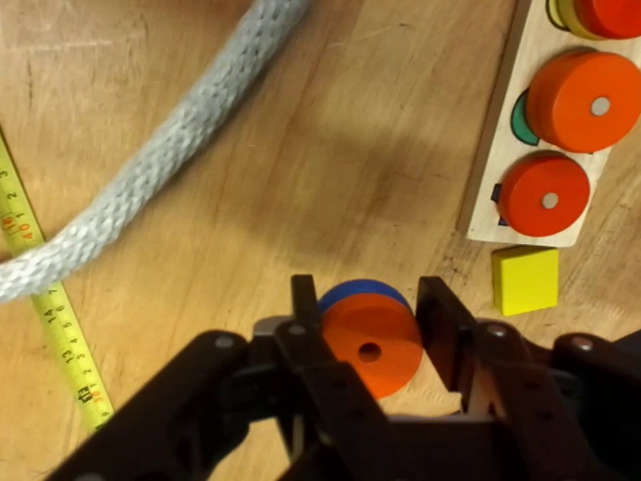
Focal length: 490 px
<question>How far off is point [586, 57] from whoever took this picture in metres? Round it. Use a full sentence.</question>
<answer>Relative to the camera, point [586, 57] sits at a depth of 0.19 meters.</answer>
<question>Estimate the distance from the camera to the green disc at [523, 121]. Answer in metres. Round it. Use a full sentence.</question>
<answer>In this image, the depth of the green disc at [523, 121] is roughly 0.22 meters.</answer>
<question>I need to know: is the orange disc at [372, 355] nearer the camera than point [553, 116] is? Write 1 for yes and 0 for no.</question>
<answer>1</answer>
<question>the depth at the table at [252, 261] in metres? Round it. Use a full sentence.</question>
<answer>Along the camera's viewing axis, the table at [252, 261] is 0.24 meters out.</answer>
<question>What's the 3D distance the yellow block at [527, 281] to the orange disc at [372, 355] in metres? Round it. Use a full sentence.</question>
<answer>distance from the yellow block at [527, 281] to the orange disc at [372, 355] is roughly 0.12 meters</answer>
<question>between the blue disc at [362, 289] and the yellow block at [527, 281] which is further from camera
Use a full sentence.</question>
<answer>Of the blue disc at [362, 289] and the yellow block at [527, 281], the camera is farther from the yellow block.</answer>
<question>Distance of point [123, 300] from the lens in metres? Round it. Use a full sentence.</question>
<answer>From the viewpoint of this photo, point [123, 300] is 0.24 meters away.</answer>
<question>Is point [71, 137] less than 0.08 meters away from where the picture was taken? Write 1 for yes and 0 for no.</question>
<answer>0</answer>
